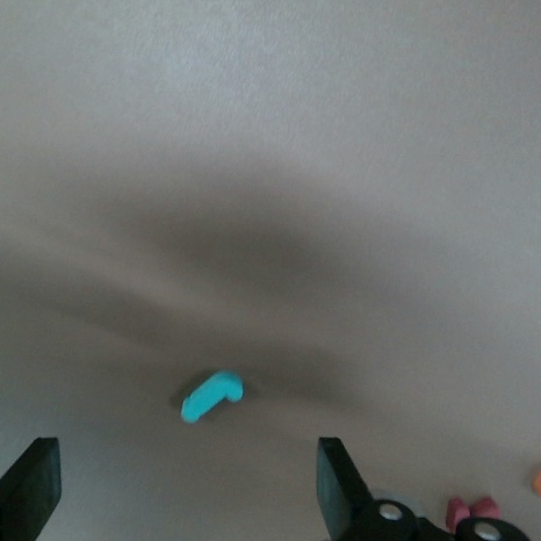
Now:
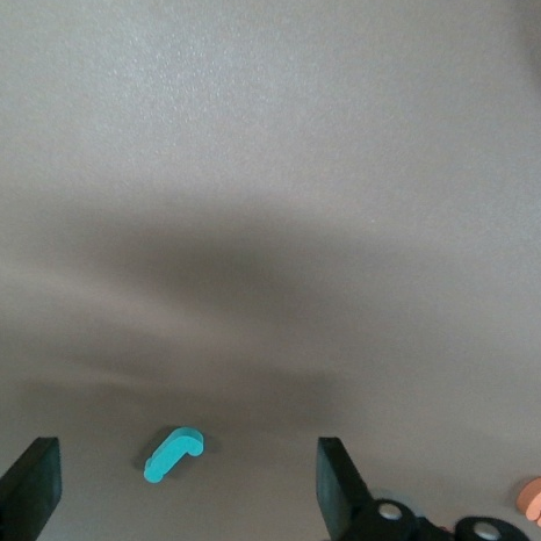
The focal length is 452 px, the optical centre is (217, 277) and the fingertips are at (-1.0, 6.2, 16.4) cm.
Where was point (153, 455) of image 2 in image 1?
[192, 395]
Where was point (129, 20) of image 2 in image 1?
out of view
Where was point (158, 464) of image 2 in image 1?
[196, 405]
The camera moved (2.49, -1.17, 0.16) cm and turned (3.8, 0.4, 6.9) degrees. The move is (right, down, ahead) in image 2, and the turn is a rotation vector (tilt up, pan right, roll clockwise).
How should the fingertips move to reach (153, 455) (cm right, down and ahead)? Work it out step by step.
In image 1: (192, 395)
Lens distortion: small
Without the rotation = (192, 395) rotated by (-3.8, -0.4, -6.9) degrees = (205, 430)
Shift in x = 205 - 153 = 52 px
Pixels from centre = 205 - 217 = -12 px
Depth = (focal length × move right - pixels from centre × move ahead) / shift = (452 × 2.49 - (-12) × 0.16) / 52 = (1125.48 - (-1.92)) / 52 = 1127.4 / 52 = 21.7 cm
Right of the camera = (x - centre x) × depth / focal length = (153 - 217) × 21.7 / 452 = -3.1 cm
Down from the camera = (y - centre y) × depth / focal length = (455 - 277) × 21.7 / 452 = 8.5 cm
Offset = (right, down, depth) - fingertips = (-3.1, 8.5, 21.7) - (-1.0, 6.2, 16.4) = (-2.1, 2.3, 5.3) cm
Between the fingers? no
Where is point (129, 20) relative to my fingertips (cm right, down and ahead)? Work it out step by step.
In image 1: out of view, so can't triangulate
Depth by eye ≈ 17.2 cm
Right of the camera = (x - centre x) × depth / focal length = (129 - 217) × 17.2 / 452 = -3.3 cm
Down from the camera = (y - centre y) × depth / focal length = (20 - 277) × 17.2 / 452 = -9.8 cm
Offset = (right, down, depth) - fingertips = (-3.3, -9.8, 17.2) - (-1.0, 6.2, 16.4) = (-2.3, -16.0, 0.8) cm
Between the fingers? no
